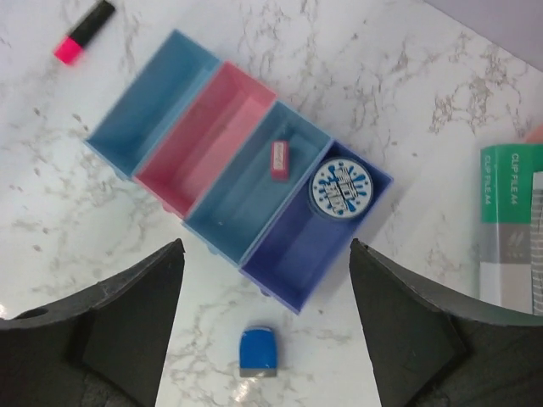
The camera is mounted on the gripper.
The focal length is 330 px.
- Let me know the depth of the point at 294,157. [millimeters] Digits only.
= 412
- Are the camera and the point at 207,368 separated by more than 180 mm?
= yes
- Based on this photo, what's the distance between the point at 207,368 and the point at 341,384, in millimeters? Digits only.
= 161
- Could you check if the point at 333,242 is closer to the camera than 160 mm?
= no
- What distance separates the point at 391,117 from the camera, in millimeters? Digits only.
= 409
- Let me know the depth of the point at 30,157. [millimeters] Digits only.
= 453
